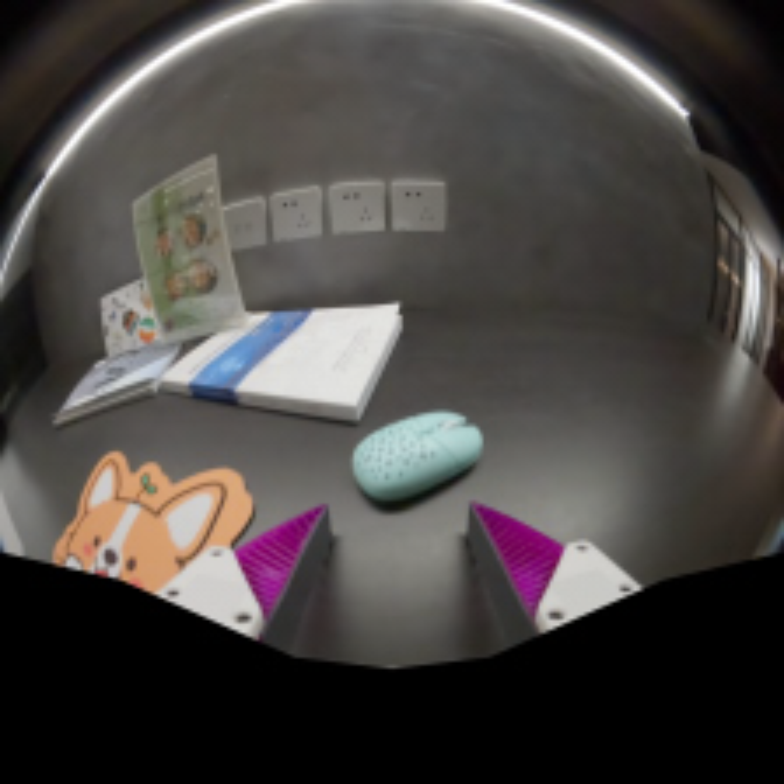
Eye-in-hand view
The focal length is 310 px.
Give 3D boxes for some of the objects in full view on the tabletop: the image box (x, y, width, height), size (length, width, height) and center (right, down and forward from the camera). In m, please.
1. light blue computer mouse: [354, 413, 129, 87]; [0.099, 0.050, 0.036]; [0.021, 0.051, 0.230] m

